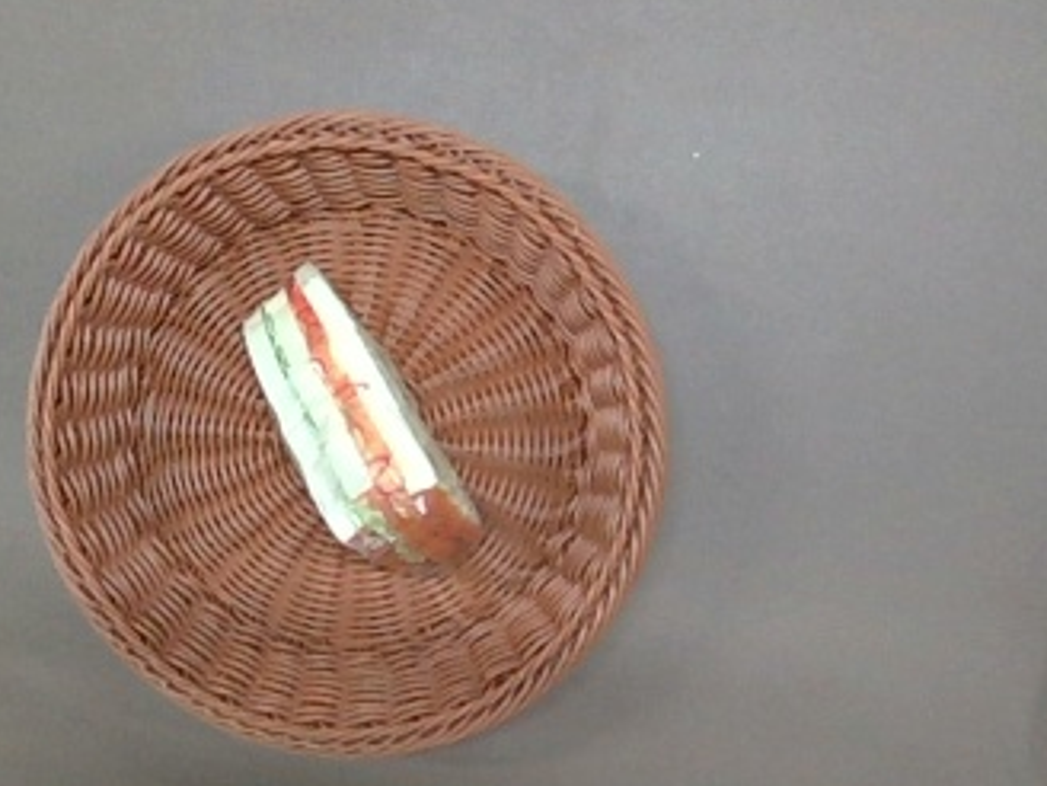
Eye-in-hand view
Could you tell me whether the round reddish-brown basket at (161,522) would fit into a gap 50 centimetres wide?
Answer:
Yes.
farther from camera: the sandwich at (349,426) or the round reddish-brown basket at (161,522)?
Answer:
The round reddish-brown basket.
